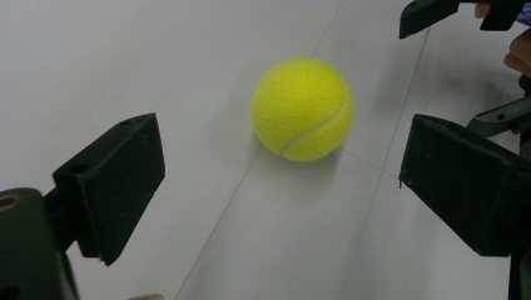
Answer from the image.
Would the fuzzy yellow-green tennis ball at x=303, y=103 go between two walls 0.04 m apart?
nope
